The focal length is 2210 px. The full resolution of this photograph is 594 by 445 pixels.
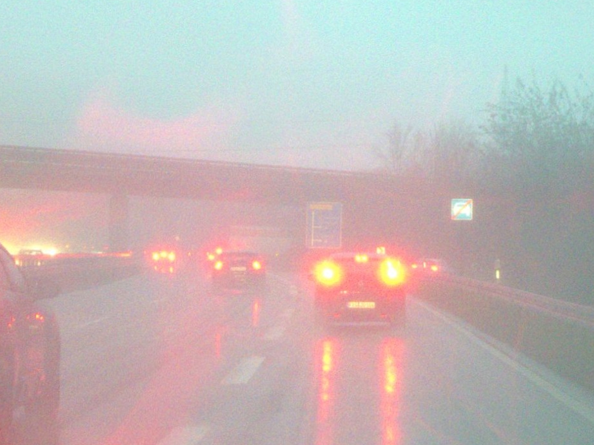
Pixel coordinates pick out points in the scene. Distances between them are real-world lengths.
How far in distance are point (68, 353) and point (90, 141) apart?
49.9 m

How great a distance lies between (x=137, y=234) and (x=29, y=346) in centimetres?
4995

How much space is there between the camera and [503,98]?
6350cm

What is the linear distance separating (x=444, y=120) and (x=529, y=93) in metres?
2.55

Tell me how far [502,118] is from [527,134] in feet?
2.89

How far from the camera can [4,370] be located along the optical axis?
14.8m

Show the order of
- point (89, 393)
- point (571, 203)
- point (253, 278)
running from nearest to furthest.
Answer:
point (89, 393) → point (571, 203) → point (253, 278)

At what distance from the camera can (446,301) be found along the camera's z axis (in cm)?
6364

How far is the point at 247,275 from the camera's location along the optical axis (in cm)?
7026

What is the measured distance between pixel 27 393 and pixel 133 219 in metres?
49.9

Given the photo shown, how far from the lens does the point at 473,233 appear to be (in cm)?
6368

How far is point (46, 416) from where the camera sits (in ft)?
48.5

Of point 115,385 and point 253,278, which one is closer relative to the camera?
point 115,385

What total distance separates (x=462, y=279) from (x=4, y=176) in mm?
13504

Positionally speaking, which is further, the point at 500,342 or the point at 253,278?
the point at 253,278

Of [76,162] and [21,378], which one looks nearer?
[21,378]

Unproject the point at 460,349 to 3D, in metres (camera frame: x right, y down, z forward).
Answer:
(4.70, 3.65, 63.70)

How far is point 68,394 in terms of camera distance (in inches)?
582

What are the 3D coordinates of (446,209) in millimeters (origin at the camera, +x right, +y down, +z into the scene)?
(4321, -378, 63789)

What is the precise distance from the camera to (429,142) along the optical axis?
63.8 m

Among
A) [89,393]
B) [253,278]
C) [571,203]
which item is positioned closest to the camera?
[89,393]

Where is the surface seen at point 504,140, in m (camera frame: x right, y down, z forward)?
(5.97, -2.36, 63.53)

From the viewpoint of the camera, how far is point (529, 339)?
2498 inches
